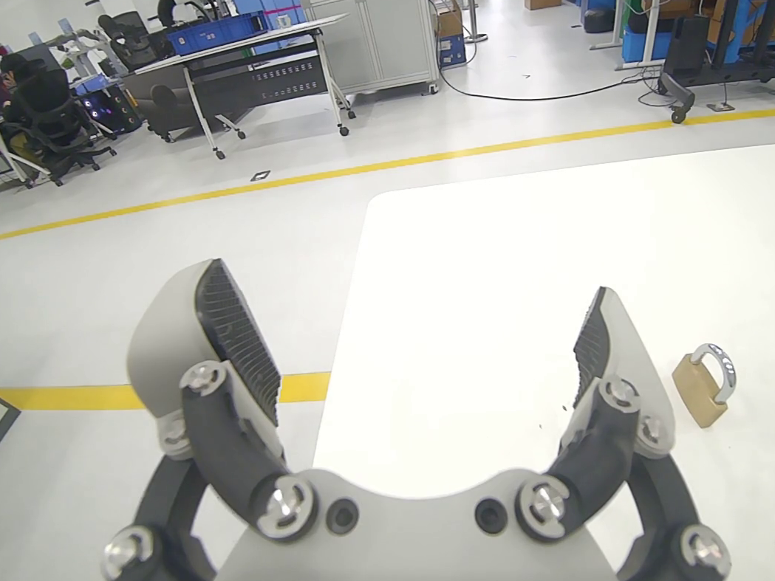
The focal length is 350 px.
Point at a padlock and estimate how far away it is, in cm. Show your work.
Pixel: (701, 385)
Endpoints: (689, 353), (725, 410)
Size in the image = sqrt((725 - 689)^2 + (410 - 353)^2) = 67 px
True size ≈ 4.3 cm
Depth = focal length * true size / size in the image = 350 * 4.3 / 67 = 22.5 cm
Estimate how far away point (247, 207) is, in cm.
225.2
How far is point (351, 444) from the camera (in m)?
0.29
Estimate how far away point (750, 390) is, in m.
0.27
